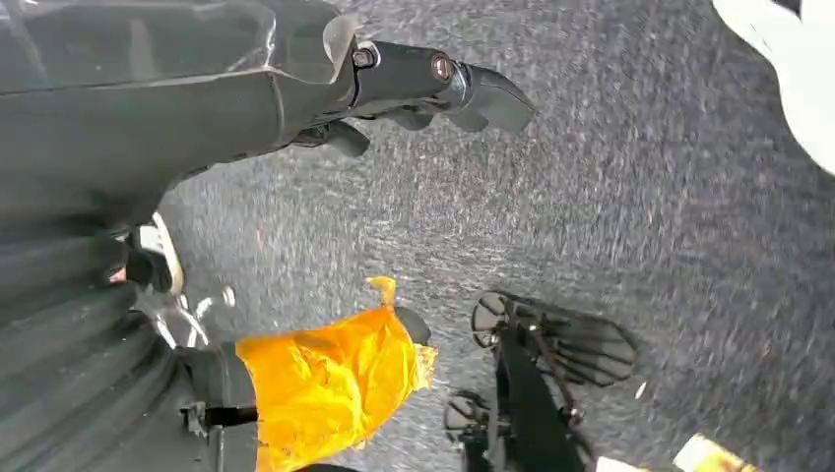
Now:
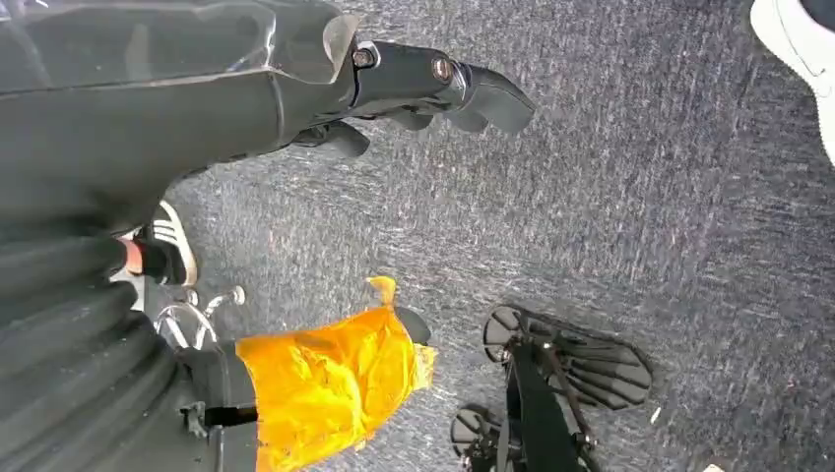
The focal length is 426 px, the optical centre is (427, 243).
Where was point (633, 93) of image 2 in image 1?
[606, 77]
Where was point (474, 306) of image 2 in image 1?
[461, 294]
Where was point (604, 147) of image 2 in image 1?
[580, 131]
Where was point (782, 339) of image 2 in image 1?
[756, 309]
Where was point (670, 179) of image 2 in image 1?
[644, 159]
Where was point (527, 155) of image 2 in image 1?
[506, 143]
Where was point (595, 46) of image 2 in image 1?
[567, 33]
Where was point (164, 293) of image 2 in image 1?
[152, 297]
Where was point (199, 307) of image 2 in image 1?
[188, 309]
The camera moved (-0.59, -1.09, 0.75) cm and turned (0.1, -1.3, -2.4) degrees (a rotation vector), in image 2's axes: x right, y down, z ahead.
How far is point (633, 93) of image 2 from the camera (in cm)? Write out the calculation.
In image 1: (606, 77)
Lens distortion: small
With the camera's turn undone = (606, 77) rotated by (-0.1, 1.3, 2.4) degrees = (624, 84)
Disparity in x = 624 - 633 = -9 px, too small to triangulate
Depth ≈ 40.9 cm
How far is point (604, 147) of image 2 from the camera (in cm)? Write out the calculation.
In image 1: (580, 131)
Lens distortion: small
With the camera's turn undone = (580, 131) rotated by (-0.1, 1.3, 2.4) degrees = (596, 138)
Disparity in y = 138 - 147 = -9 px, too small to triangulate
Depth ≈ 43.0 cm
